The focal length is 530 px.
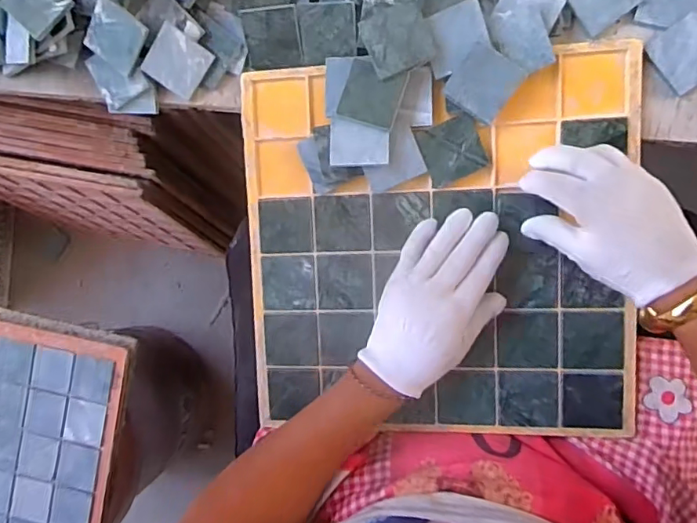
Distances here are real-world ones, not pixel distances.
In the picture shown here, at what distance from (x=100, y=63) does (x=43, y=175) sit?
0.27 m

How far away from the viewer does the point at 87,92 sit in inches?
21.05

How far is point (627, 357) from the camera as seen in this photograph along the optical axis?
446 millimetres

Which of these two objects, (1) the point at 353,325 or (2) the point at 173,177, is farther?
(2) the point at 173,177

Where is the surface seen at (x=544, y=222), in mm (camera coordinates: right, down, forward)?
(150, -30, 407)

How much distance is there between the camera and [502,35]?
425 mm

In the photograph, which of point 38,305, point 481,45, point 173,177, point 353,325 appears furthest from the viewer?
point 38,305

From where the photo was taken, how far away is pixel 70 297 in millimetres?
1007

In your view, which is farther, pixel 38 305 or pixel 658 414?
pixel 38 305

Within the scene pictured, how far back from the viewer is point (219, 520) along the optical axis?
38.6cm

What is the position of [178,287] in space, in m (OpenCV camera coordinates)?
(-0.324, 0.049, 1.008)

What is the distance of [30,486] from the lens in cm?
61.4

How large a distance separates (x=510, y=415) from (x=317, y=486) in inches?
6.97

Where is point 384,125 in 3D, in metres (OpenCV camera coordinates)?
(0.030, -0.113, 0.440)

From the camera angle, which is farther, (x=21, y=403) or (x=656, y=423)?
(x=21, y=403)

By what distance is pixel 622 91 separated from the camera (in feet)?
1.39

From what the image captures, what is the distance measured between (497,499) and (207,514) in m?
0.22

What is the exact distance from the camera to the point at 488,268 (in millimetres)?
419

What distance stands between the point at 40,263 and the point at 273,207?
2.562 feet

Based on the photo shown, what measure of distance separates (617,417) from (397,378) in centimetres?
19.7

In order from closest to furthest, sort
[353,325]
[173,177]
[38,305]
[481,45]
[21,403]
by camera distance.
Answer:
[481,45] → [353,325] → [21,403] → [173,177] → [38,305]

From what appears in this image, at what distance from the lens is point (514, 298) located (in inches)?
17.86

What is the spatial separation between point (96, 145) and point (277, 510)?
0.51 metres
